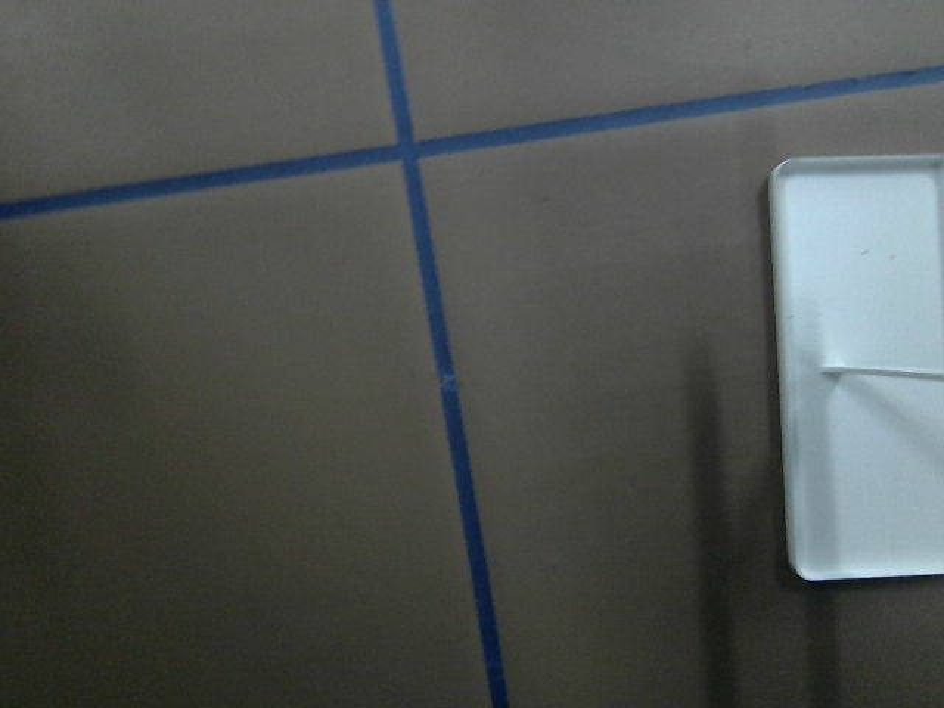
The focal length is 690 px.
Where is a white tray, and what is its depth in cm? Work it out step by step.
Pixel: (853, 220)
Edges: (856, 158), (865, 576)
Apparent span = sqrt((865 - 856)^2 + (576 - 158)^2) = 418 px
Actual span: about 24.2 cm
Depth = focal length * actual span / apparent span = 690 * 24.2 / 418 = 39.9 cm
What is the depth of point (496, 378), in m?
0.39
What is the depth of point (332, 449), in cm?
38.9
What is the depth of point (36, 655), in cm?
38.3
